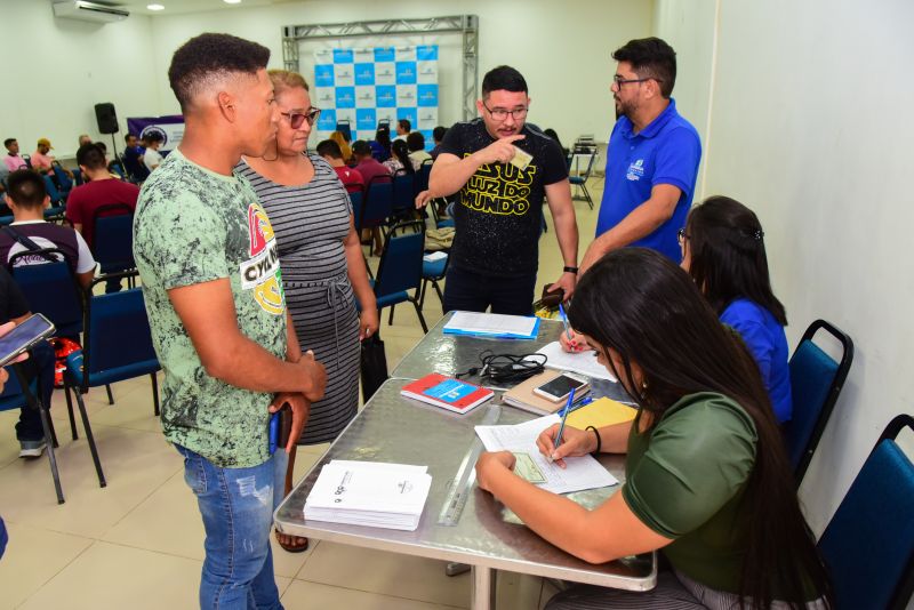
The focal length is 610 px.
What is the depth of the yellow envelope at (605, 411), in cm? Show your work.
Endpoints: (565, 424), (635, 408)
True size ≈ 17.0 cm
Apparent size = √((635 − 565)² + (424 − 408)²) = 72 px
Depth = focal length × true size ÷ apparent size = 610 × 17.0 ÷ 72 = 144.0 cm
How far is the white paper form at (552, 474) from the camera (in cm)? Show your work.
Endpoints: (475, 427), (617, 483)
True size ≈ 32.0 cm
Apparent size = √((617 − 475)² + (483 − 427)²) = 153 px
Depth = focal length × true size ÷ apparent size = 610 × 32.0 ÷ 153 = 127.6 cm
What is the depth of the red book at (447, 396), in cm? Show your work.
Endpoints: (401, 390), (494, 394)
True size ≈ 23.9 cm
Apparent size = √((494 − 401)² + (394 − 390)²) = 93 px
Depth = focal length × true size ÷ apparent size = 610 × 23.9 ÷ 93 = 156.8 cm
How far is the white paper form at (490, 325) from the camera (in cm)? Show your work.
Endpoints: (443, 325), (538, 330)
True size ≈ 32.3 cm
Apparent size = √((538 − 443)² + (330 − 325)²) = 95 px
Depth = focal length × true size ÷ apparent size = 610 × 32.3 ÷ 95 = 207.4 cm
